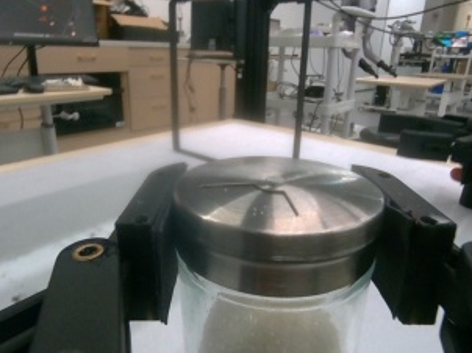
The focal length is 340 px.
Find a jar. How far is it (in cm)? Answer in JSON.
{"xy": [277, 289], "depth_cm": 6.8}
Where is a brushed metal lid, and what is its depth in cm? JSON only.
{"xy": [277, 205], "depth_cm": 7.5}
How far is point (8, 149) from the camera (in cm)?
151.6
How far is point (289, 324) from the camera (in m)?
0.070
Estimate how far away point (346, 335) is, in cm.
7.7
